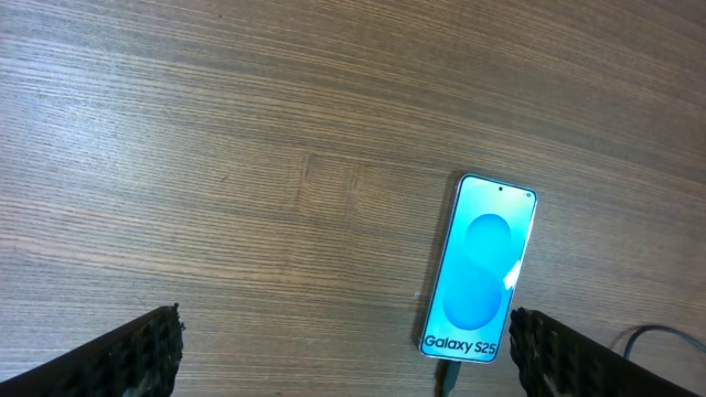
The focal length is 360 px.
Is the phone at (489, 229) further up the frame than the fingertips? yes
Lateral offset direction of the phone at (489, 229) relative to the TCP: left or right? right
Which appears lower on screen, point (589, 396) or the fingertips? point (589, 396)
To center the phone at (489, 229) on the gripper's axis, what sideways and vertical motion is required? right 10.7 cm; down 7.3 cm
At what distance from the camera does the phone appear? about 28.1 cm
